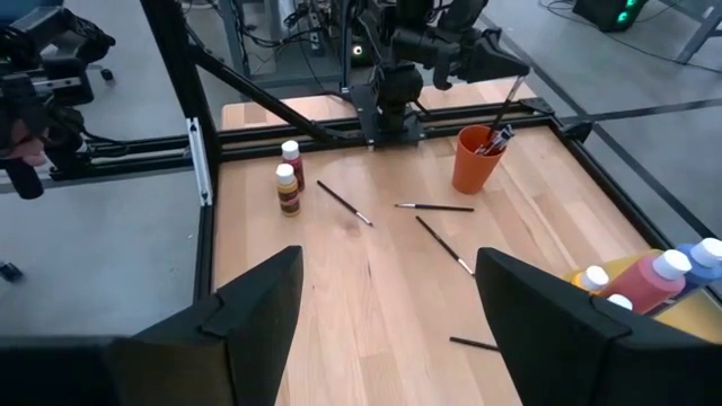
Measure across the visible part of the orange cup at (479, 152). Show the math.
Real size ≈ 12.1 cm
Edges: (473, 193), (484, 126)
Apparent size = √((484 − 473)² + (193 − 126)²) = 68 px
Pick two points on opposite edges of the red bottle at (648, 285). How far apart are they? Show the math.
Real size ≈ 5.1 cm
Edges: (635, 263), (659, 302)
Apparent size = √((659 − 635)² + (302 − 263)²) = 46 px
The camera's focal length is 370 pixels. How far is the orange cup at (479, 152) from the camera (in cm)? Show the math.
Depth = focal length × real size ÷ apparent size = 370 × 12.1 ÷ 68 = 65.8 cm
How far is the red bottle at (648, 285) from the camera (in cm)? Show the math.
Depth = focal length × real size ÷ apparent size = 370 × 5.1 ÷ 46 = 41.0 cm
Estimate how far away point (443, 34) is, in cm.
52.3
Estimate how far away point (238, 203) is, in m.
0.650
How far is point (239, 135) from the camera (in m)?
0.738
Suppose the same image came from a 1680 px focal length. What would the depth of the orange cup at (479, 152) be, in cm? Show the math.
Depth = focal length × real size ÷ apparent size = 1680 × 12.1 ÷ 68 = 298.9 cm
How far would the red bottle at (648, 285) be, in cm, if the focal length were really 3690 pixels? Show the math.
Depth = focal length × real size ÷ apparent size = 3690 × 5.1 ÷ 46 = 409.1 cm
